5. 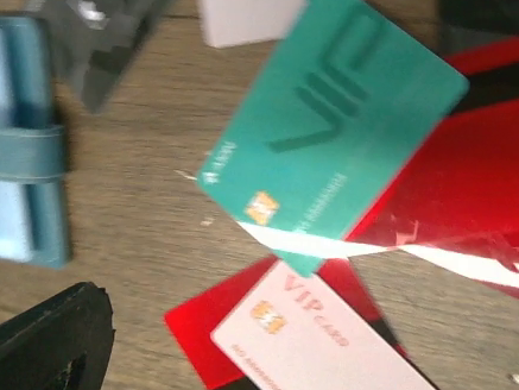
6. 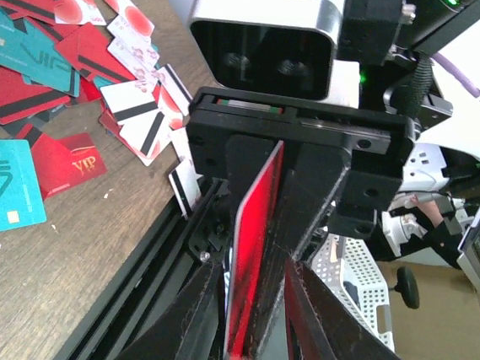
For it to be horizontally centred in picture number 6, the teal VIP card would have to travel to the right.
